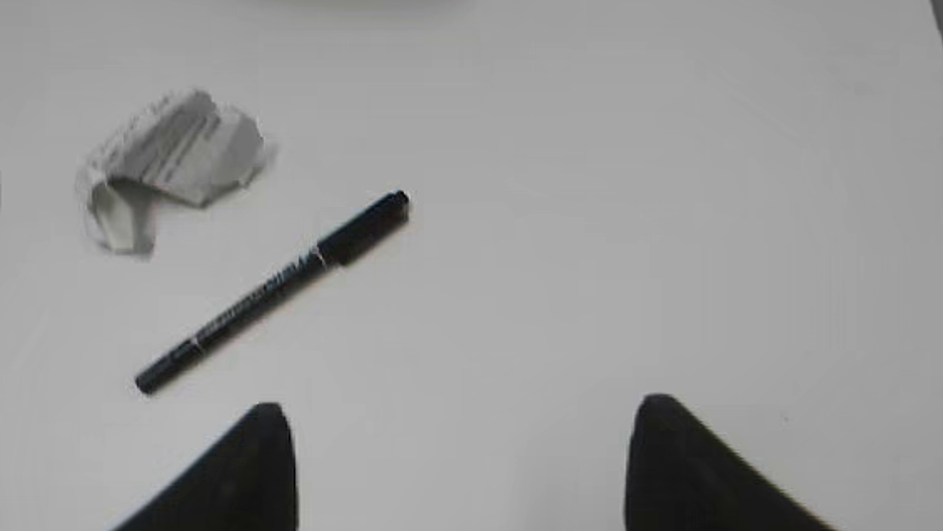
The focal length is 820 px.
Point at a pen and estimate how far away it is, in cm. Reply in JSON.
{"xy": [274, 293], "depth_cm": 34.8}
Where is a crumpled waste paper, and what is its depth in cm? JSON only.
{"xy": [164, 154], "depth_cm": 35.1}
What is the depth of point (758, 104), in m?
0.420
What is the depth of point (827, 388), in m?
0.357
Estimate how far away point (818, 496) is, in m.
0.336
